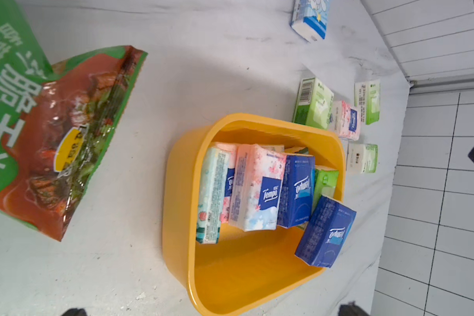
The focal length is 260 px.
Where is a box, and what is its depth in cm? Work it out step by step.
Location: (329, 226)
Edges: (311, 265), (339, 202)
Span in pixels = sqrt((339 - 311)^2 + (265 - 202)^2) = 69 px
True span: about 7.2 cm
Distance from the camera = focal length * true span / span in pixels = 260 * 7.2 / 69 = 27.1 cm
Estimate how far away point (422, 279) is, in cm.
65.2
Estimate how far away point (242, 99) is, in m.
0.305
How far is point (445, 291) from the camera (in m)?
0.619
